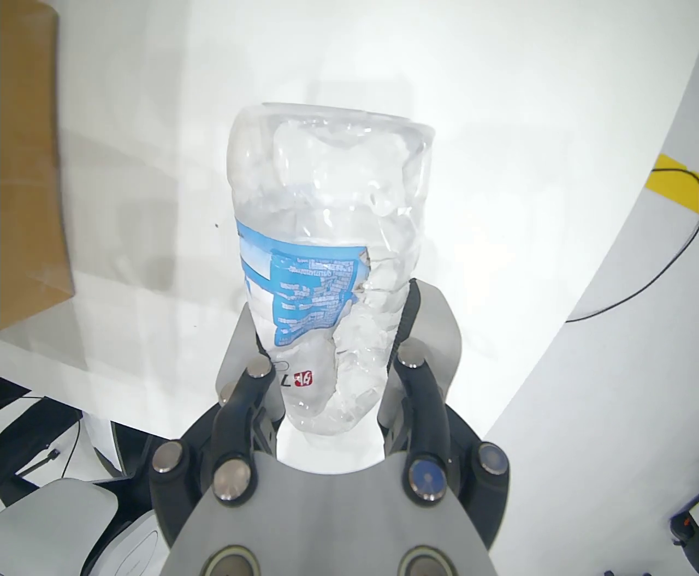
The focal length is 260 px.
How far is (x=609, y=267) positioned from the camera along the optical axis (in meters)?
0.73

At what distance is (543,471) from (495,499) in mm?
1398

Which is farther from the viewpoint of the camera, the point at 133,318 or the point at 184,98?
the point at 133,318

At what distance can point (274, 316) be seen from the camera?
84mm

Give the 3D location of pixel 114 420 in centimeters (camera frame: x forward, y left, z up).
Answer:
(31.9, 28.5, -16.4)

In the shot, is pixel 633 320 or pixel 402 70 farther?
pixel 633 320

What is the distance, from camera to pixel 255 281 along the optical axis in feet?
0.27

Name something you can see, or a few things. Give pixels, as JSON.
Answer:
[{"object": "crumpled clear plastic bottle", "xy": [327, 256]}]

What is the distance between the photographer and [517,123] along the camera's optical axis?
0.16 metres

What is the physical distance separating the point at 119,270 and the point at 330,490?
276 millimetres

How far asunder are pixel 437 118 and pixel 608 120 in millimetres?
114

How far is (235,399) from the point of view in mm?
75

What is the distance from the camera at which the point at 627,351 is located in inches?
32.01

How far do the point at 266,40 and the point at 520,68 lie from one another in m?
0.16

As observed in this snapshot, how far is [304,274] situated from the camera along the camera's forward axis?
2.98 inches

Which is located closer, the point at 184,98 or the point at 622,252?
the point at 184,98

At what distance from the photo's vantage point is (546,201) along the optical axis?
0.588 feet

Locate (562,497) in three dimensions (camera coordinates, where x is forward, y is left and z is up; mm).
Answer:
(1067, -951, -899)
